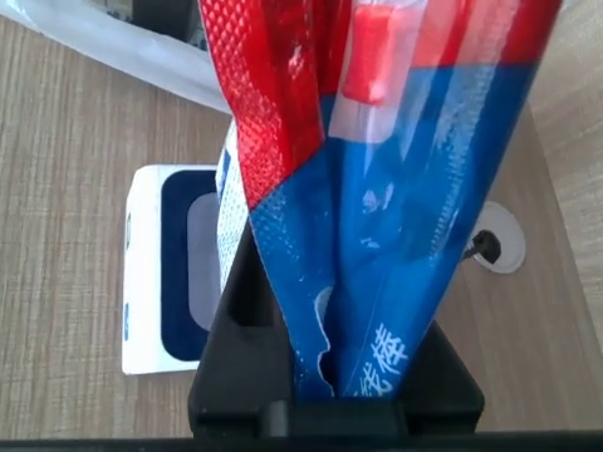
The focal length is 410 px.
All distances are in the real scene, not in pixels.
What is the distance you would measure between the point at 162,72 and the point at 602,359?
33.1 centimetres

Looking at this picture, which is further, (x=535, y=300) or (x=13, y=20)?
(x=535, y=300)

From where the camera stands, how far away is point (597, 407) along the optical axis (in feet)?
0.930

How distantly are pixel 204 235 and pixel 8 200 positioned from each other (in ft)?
0.334

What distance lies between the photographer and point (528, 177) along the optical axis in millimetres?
335

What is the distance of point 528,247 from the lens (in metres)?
0.330

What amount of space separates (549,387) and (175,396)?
26.5cm

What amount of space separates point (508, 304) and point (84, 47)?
0.339 m

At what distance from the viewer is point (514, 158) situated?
1.135ft

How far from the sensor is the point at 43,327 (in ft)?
0.595

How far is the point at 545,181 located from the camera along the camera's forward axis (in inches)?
12.72

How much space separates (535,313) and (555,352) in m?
0.029

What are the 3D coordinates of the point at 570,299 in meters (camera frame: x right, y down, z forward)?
(0.186, 0.051, 0.302)

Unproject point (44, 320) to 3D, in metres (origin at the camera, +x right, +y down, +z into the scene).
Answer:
(-0.120, 0.044, 0.182)

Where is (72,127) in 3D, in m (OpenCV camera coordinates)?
(-0.123, -0.053, 0.211)

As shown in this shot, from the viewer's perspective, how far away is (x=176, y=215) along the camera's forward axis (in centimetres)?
17.1

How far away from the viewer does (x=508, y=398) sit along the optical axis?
30.2cm

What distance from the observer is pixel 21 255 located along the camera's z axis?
0.603ft

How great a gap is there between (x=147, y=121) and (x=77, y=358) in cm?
13.3

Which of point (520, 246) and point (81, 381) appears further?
point (520, 246)

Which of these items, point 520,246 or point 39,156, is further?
point 520,246
